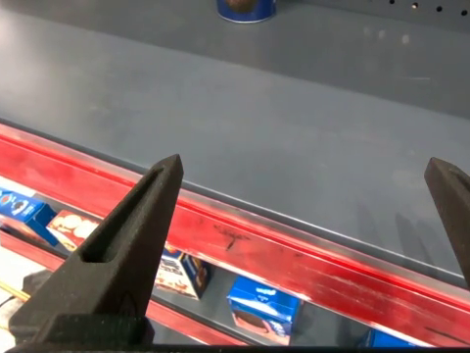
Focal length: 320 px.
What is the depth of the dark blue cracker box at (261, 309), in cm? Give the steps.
Actual size ≈ 9.7 cm
Edges: (228, 296), (293, 323)
Size in the image = √((293 − 228)² + (323 − 296)²) = 70 px
Depth = focal length × actual size ÷ size in the image = 320 × 9.7 ÷ 70 = 44.3 cm
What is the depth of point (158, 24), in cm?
31.8
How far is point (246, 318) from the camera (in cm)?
47.6
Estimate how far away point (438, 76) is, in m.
0.269
